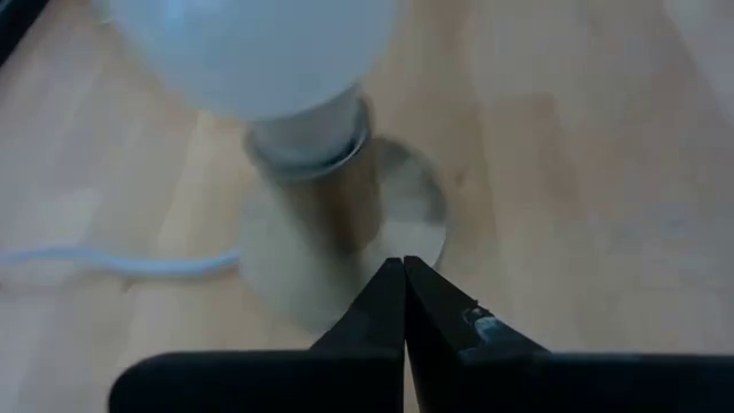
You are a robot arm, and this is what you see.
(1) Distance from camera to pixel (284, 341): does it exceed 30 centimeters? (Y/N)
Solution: N
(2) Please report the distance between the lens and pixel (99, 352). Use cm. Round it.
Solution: 17
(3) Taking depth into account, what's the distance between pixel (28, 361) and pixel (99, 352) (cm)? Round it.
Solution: 3
